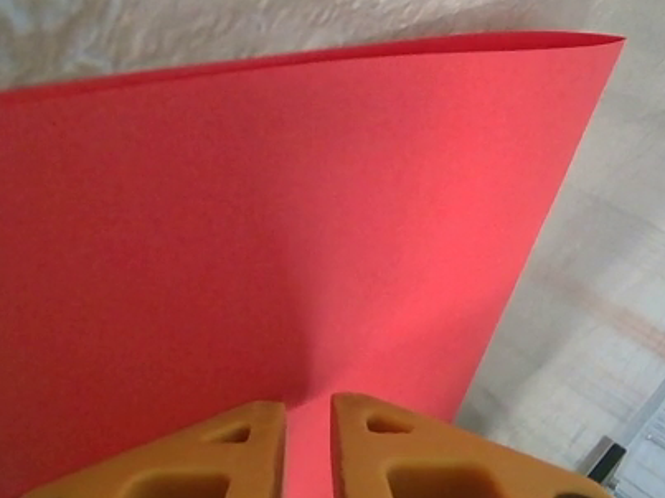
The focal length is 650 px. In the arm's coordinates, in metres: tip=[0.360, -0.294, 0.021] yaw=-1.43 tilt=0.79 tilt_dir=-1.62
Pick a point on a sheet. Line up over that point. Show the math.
Sheet: at (271, 241)
Spot straight below the gripper: (281, 403)
Offset right in the picture ≈ -0.001 m
Offset up in the picture ≈ 0.033 m
Picture right, in the arm's axes = (cos(yaw), sin(yaw)) = (cos(-1.43), sin(-1.43)) = (0.140, -0.990)
Picture up, in the arm's axes = (-sin(yaw), cos(yaw)) = (0.990, 0.140)
Move = offset right × picture right + offset up × picture up = -0.001 × (0.140, -0.990) + 0.033 × (0.990, 0.140) = (0.033, 0.006) m
Goal = tip + move = (0.360, -0.294) + (0.033, 0.006) = (0.393, -0.288) m
Length of the move = √(0.033² + 0.006²) = 0.034 m
Lined up before moving (within 0.02 m)? 0.034 ≥ 0.02, so no
